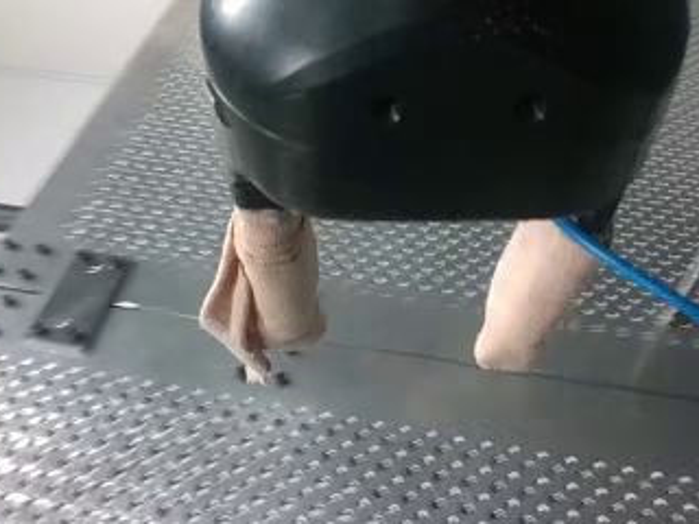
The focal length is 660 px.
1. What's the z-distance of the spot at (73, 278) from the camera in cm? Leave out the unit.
58.0
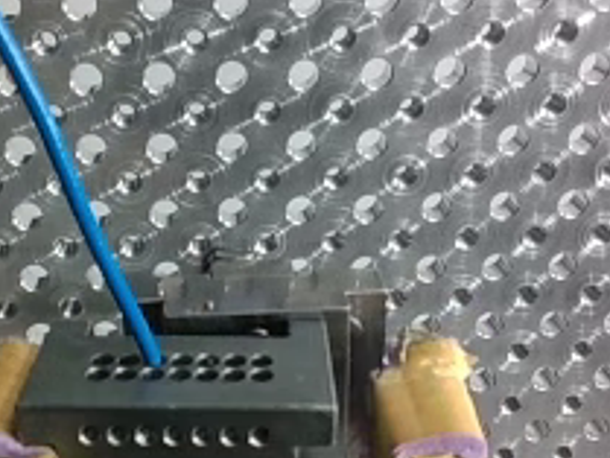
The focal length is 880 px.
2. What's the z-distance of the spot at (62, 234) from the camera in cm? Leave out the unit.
25.1
